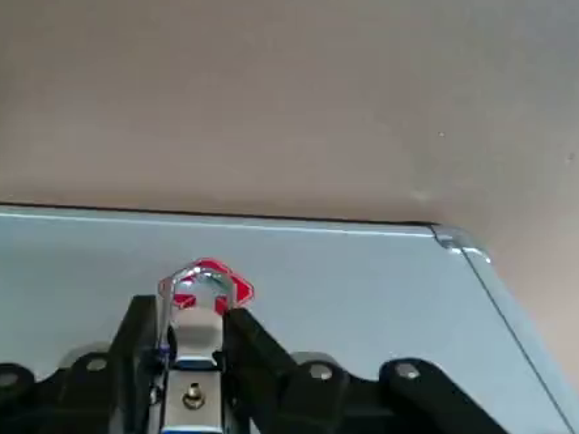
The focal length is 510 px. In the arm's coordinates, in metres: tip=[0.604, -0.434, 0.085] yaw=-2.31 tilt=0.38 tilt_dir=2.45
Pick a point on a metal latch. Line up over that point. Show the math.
Metal latch: pixel (196, 350)
Going straight down, the gripper lands at: (197, 324)
Gap right in the picture ≈ -0.001 m
Gap up in the picture ≈ -0.003 m
Picture right, in the arm's axes = (cos(yaw), sin(yaw)) = (cos(-2.31), sin(-2.31)) = (-0.674, -0.739)
Picture up, in the arm's axes = (-sin(yaw), cos(yaw)) = (0.739, -0.674)
Move = gap right * picture right + gap up * picture up = -0.001 * (-0.674, -0.739) + (-0.003) * (0.739, -0.674) = (-0.002, 0.003) m
Goal = tip + move = (0.604, -0.434) + (-0.002, 0.003) = (0.602, -0.431) m
Distance to move = sqrt((-0.002)^2 + 0.003^2) = 0.004 m
Lined up already (within 0.02 m)? 0.004 < 0.02, so yes
